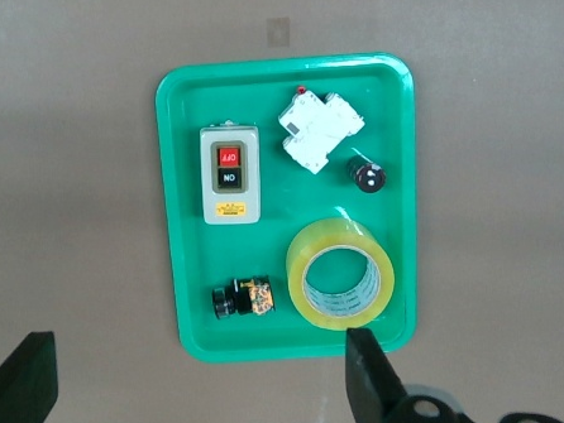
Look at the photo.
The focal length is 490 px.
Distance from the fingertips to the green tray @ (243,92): 38 centimeters.
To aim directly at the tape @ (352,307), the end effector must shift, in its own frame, down.
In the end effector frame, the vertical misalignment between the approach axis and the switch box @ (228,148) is 4 centimeters up.
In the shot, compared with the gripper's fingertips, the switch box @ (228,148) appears higher.
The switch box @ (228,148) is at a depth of 48 centimeters.
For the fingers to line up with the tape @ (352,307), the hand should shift 14 centimeters to the right.
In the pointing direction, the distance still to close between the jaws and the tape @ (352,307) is 36 centimeters.
